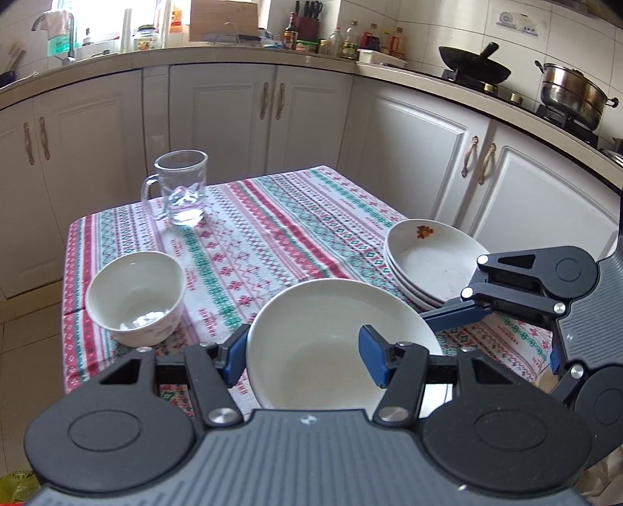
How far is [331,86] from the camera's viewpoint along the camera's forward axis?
103.3 centimetres

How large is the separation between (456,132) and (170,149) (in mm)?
944

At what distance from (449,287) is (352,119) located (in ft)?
3.358

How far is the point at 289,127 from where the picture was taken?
1.059 metres

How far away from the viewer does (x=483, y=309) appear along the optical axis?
0.487 ft

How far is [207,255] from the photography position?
14.68 inches

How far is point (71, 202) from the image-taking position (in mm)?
714

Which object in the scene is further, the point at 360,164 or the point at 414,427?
the point at 360,164

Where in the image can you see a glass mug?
(181, 191)

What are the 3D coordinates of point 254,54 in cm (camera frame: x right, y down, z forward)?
(-17.5, -67.8, 75.8)

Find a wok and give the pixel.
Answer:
[473,66]

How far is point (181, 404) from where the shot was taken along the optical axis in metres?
0.216

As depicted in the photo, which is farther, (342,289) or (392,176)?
(392,176)

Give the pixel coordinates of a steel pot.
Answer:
(572,93)

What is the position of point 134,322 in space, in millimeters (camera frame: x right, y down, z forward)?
(-190, 66, 271)

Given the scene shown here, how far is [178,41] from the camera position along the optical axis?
0.915 m

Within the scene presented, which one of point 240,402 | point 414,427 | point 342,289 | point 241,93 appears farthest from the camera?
point 241,93

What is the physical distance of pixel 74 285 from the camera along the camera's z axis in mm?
289

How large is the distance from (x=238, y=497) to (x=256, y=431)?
0.058 ft

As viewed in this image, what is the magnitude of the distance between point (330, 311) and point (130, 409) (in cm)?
13.9

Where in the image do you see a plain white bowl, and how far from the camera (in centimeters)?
[331,350], 17.3 centimeters

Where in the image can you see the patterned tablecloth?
(273, 234)
